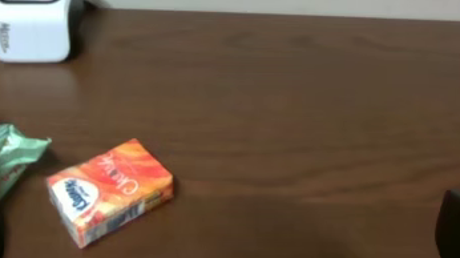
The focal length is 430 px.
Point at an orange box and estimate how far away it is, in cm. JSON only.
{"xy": [105, 190], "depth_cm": 28.6}
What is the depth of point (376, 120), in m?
0.403
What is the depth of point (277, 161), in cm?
35.2
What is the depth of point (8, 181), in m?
0.306
